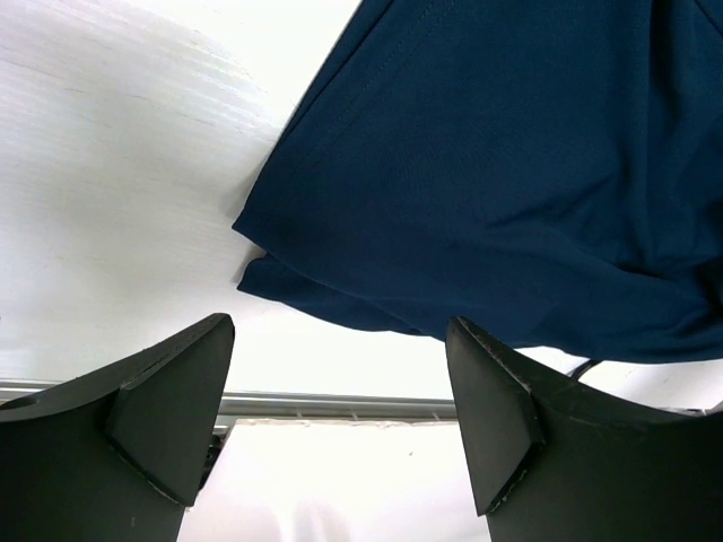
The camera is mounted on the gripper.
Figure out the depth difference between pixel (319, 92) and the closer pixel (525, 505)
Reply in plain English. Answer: It's 11.9 centimetres farther away.
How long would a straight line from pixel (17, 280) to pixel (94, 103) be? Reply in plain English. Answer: Roughly 10.0 centimetres.
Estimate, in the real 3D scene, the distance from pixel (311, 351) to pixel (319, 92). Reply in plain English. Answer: The distance is about 17.6 centimetres.
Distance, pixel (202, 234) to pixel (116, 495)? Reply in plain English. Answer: 16.2 centimetres or so.
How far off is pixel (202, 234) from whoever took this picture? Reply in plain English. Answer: Estimated at 22.7 centimetres.
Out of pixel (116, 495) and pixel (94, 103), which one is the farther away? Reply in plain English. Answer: Pixel (94, 103).
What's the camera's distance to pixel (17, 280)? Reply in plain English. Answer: 21.3 centimetres, roughly.
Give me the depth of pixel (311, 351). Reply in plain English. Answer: It's roughly 31.0 centimetres from the lens.
